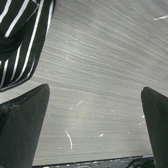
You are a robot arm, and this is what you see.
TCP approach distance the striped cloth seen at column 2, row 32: 2.9 cm
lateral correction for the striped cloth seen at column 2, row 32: Left
